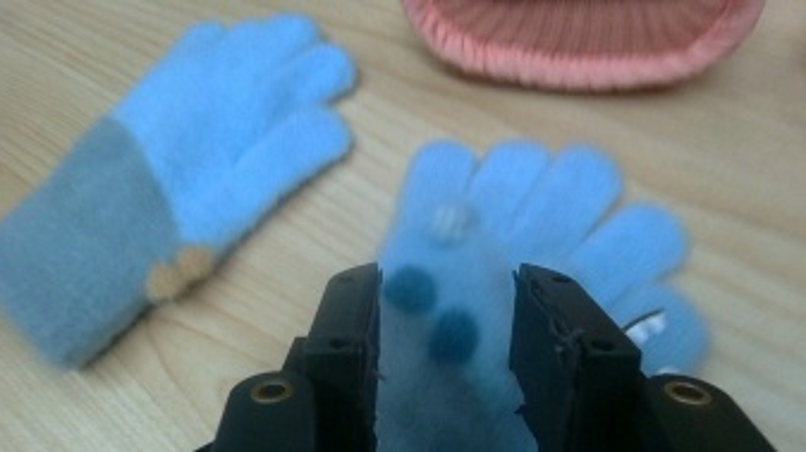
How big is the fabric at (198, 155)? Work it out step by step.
Real size ≈ 13.0 cm
Edges: (19, 326), (321, 40)
Size in the image = √((321 - 19)² + (326 - 40)²) = 416 px
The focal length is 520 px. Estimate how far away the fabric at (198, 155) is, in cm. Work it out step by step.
Distance = focal length × real size / size in the image = 520 × 13.0 / 416 = 16.2 cm
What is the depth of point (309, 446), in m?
0.06
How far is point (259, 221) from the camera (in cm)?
15.5
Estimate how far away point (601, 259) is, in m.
0.13
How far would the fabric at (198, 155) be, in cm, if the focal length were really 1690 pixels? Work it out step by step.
Distance = focal length × real size / size in the image = 1690 × 13.0 / 416 = 52.8 cm
